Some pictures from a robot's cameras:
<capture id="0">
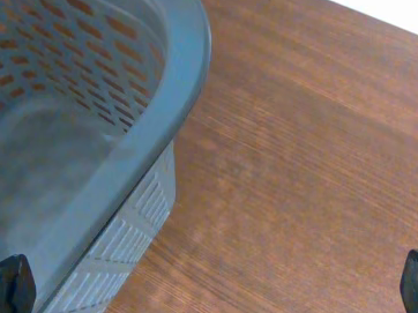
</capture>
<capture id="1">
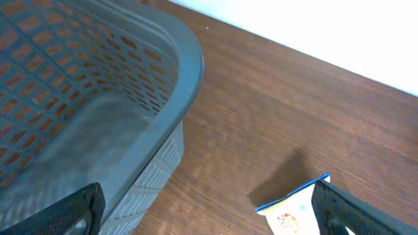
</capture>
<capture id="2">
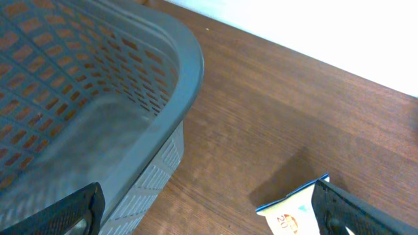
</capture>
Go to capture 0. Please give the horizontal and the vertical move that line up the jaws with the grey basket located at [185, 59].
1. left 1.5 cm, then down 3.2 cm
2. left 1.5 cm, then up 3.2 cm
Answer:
2
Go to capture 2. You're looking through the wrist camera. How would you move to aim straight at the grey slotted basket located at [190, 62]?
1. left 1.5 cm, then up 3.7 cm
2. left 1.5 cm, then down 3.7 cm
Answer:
1
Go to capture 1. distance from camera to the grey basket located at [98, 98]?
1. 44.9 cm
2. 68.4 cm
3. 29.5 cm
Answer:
1
